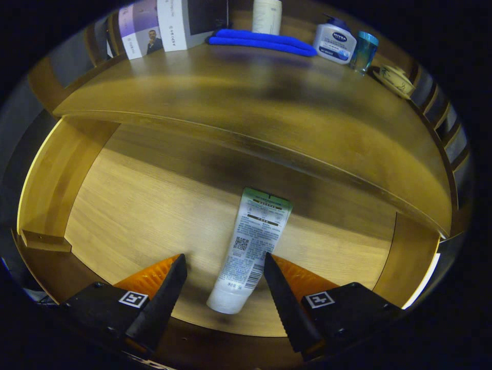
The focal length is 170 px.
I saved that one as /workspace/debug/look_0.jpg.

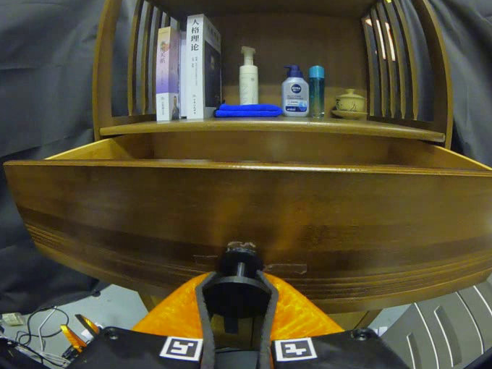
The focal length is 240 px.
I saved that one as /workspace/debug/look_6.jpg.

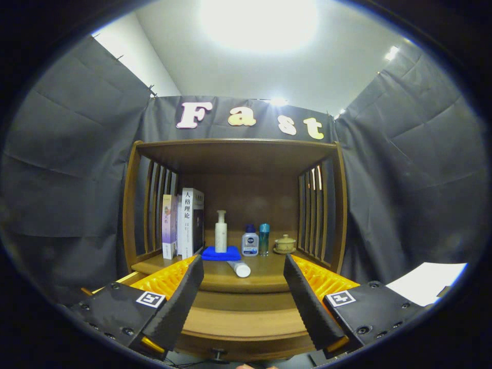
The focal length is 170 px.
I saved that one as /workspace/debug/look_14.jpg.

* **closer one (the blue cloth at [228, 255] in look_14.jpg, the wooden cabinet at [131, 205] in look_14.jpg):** wooden cabinet
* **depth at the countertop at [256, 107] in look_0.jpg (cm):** 8
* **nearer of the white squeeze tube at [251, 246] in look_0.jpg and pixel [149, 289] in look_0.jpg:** pixel [149, 289] in look_0.jpg
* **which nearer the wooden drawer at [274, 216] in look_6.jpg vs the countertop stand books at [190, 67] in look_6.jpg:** wooden drawer
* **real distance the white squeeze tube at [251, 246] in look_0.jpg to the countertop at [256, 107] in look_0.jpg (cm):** 13
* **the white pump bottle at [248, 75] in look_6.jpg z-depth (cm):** 49
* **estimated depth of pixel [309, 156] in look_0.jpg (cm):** 7
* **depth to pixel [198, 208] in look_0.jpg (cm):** 18
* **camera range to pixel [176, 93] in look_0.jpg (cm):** 9
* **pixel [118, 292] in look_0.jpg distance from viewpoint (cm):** 5
